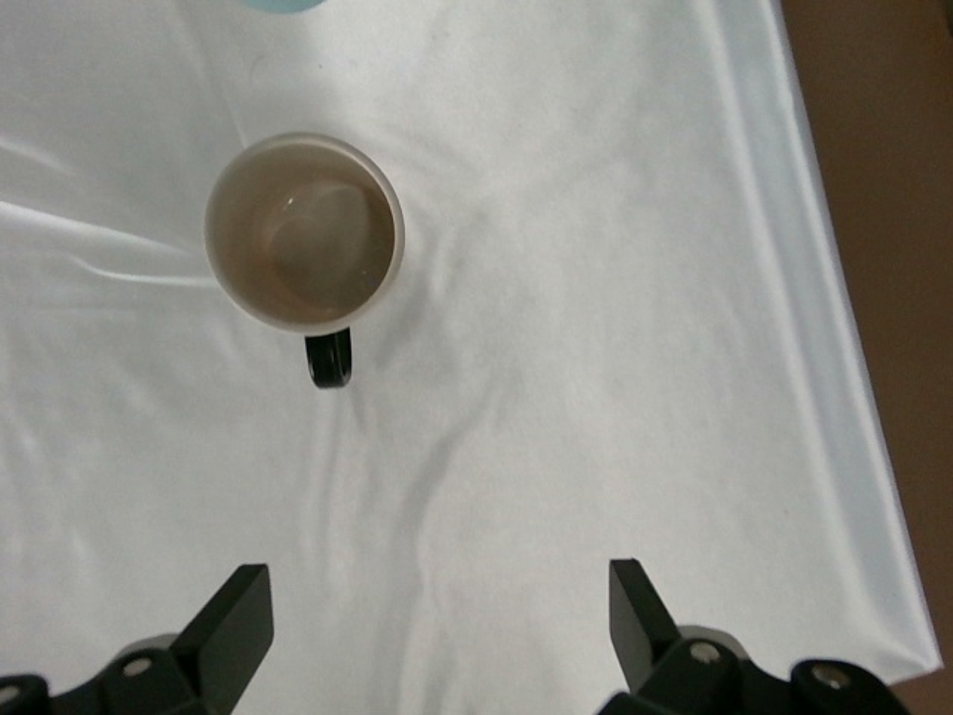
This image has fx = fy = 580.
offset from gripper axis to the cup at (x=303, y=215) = 91 mm to the left; 123 mm up
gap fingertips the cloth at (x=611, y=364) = 240 mm
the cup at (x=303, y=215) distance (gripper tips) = 243 mm
